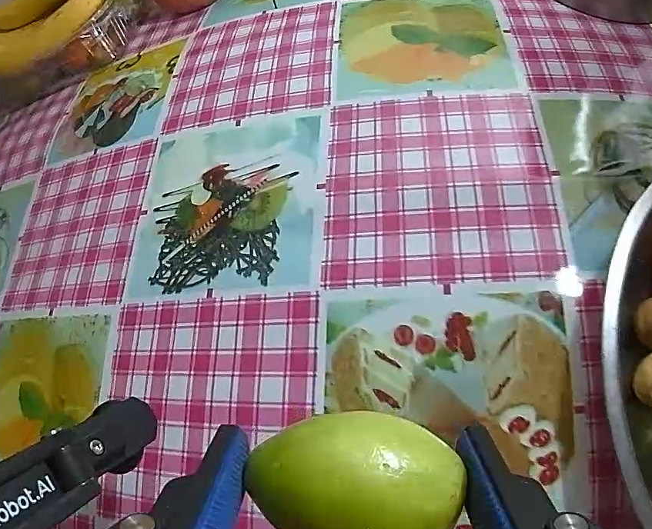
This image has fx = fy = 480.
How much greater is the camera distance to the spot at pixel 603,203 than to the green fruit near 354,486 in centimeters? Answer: 12.9
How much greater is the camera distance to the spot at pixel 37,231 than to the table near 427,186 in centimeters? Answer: 7.1
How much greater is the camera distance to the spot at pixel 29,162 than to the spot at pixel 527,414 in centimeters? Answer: 16.7
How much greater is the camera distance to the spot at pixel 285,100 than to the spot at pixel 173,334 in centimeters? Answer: 5.3
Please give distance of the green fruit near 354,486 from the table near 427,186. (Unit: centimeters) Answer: 18.4
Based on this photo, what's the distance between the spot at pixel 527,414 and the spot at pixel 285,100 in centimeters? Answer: 23.4
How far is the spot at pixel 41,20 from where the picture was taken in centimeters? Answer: 36.9
